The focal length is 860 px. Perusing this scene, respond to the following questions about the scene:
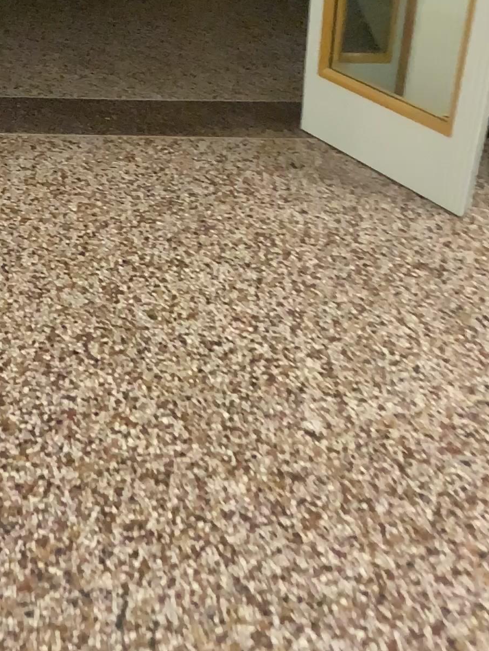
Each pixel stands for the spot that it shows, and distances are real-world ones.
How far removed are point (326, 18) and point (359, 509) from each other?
2.09m

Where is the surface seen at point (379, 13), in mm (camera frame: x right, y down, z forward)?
(567, -1307, 3565)

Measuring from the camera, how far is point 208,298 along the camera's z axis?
2545mm

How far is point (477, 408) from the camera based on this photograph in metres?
2.19

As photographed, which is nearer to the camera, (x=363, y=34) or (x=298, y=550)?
(x=298, y=550)

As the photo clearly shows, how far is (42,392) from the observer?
2185mm

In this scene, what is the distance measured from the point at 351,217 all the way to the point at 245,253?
1.49 ft

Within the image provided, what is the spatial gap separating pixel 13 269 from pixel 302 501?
123 centimetres

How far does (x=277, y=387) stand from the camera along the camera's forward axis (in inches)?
87.7

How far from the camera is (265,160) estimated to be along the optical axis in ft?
11.0

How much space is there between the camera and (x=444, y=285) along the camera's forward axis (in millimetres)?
2634

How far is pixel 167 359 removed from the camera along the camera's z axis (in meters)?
2.31

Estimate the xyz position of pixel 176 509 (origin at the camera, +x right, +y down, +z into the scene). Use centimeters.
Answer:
(-15, 40, 189)

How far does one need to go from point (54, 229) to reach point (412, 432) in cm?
140

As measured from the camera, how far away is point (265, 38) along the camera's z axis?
454cm

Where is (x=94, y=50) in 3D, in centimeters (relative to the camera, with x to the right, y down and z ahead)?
(-77, -141, 436)

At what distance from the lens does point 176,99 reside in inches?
147

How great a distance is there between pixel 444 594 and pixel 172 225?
5.22ft

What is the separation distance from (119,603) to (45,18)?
3.98m
